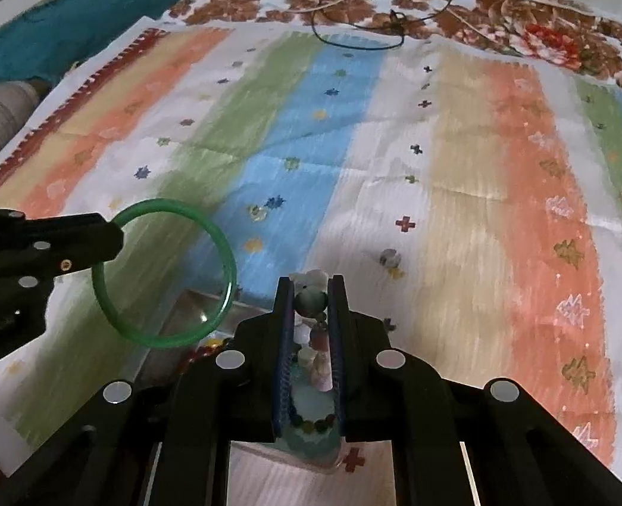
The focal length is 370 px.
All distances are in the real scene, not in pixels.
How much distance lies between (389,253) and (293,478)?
22.1 centimetres

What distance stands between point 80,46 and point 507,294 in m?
0.931

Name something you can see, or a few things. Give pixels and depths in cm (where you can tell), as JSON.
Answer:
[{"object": "teal pillow", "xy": [80, 22], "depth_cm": 61.9}, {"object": "pale bead bracelet", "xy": [312, 300]}]

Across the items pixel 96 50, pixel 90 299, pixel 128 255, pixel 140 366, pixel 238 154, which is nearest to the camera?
pixel 140 366

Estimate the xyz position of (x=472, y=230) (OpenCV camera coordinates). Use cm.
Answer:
(16.7, -2.0, 35.5)

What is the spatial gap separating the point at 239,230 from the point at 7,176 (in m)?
0.458

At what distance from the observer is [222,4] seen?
0.765m

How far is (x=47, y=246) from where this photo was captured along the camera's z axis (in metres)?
0.115

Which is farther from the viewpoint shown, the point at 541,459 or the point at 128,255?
the point at 128,255

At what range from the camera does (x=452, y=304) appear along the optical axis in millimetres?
311

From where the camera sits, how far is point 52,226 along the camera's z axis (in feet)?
0.428

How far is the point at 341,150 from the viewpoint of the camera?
1.425 feet

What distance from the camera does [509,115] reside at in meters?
0.473

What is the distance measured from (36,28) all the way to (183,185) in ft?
2.301

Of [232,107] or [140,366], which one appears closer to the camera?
[140,366]

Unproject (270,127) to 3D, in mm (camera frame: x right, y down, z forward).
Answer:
(-56, -169, 477)

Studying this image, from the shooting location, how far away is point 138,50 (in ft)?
2.228

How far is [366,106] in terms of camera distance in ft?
1.617
